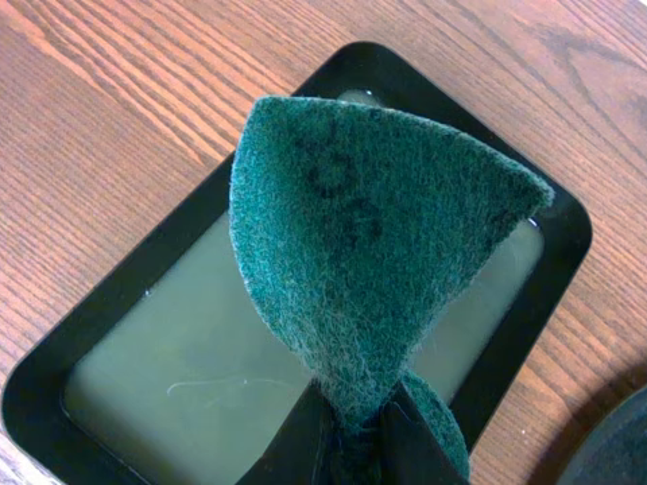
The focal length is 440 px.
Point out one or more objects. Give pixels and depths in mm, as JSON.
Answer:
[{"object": "small rectangular tray", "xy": [97, 338], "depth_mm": 229}]

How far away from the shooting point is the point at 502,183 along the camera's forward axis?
81 millimetres

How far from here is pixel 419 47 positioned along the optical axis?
0.312 meters

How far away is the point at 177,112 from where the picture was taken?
275 mm

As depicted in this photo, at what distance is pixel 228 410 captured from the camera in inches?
9.12

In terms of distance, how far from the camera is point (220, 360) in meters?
0.238

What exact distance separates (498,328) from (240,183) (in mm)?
220

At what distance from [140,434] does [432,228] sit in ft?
0.681

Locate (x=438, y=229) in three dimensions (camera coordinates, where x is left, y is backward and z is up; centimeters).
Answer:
(-2.1, -7.8, 0.2)

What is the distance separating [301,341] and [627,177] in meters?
0.328

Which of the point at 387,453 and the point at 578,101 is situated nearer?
the point at 387,453

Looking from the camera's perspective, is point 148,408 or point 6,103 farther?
point 6,103

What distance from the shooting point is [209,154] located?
10.62 inches

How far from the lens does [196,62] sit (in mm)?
286

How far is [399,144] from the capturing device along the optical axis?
0.080 m

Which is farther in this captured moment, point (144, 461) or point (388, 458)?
point (144, 461)

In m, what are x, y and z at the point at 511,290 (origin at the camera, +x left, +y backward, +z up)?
(-0.119, -0.267, -0.030)

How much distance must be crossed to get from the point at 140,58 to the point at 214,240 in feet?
0.422
